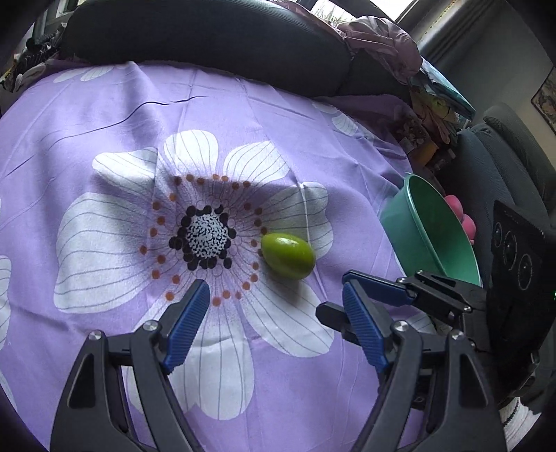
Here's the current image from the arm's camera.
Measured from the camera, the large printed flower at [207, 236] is 143 mm away.
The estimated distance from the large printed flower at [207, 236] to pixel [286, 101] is 331 mm.
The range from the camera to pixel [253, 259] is 161 mm.
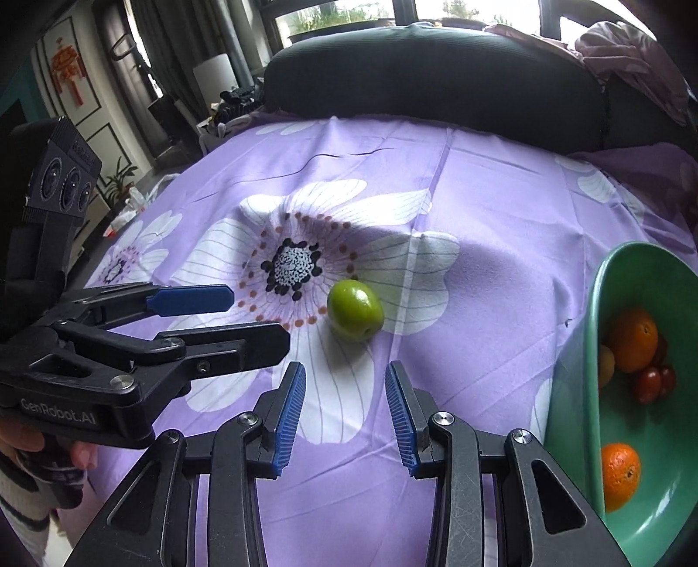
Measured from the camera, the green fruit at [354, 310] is 153 mm away.
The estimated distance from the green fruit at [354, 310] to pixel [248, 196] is 200 mm.
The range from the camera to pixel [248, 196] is 266 mm.
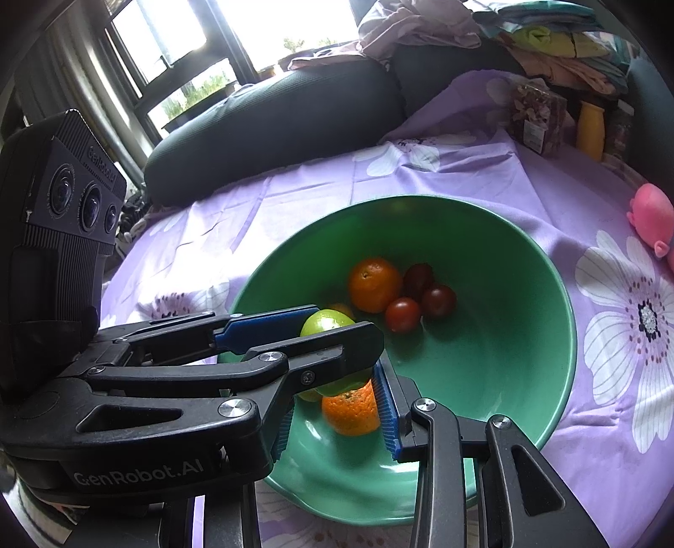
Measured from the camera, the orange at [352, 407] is 139 mm away.
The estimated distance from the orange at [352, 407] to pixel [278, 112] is 543 mm.
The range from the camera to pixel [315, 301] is 213 mm.
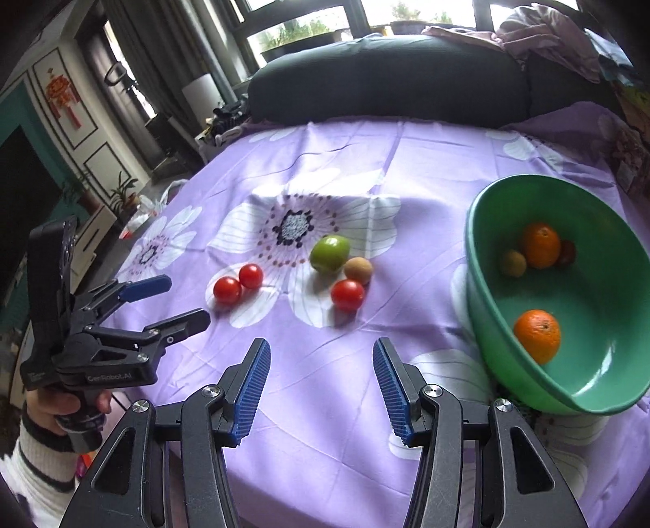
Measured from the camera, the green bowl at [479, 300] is 115 mm away.
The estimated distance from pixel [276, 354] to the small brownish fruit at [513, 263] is 219 mm.
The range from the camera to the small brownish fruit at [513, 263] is 169 mm.
